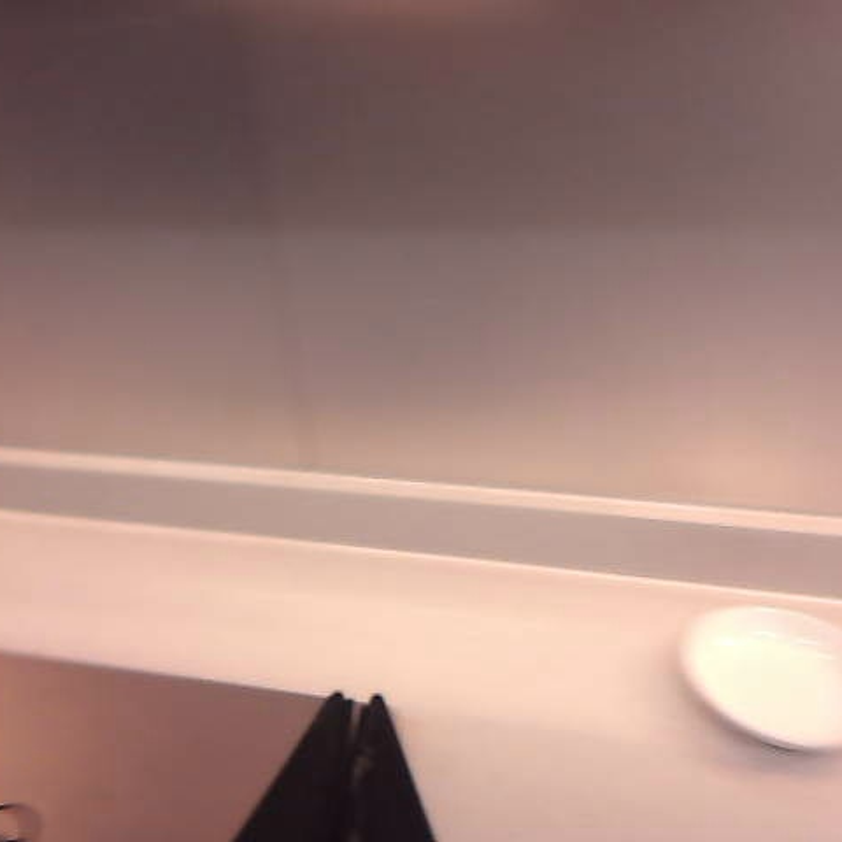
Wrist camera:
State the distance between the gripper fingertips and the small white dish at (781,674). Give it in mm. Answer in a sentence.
Measured from the fingertips, the small white dish at (781,674) is 425 mm away.

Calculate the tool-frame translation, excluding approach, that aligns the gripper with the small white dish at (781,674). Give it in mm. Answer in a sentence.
Move the gripper 199 mm to the right and 278 mm down.

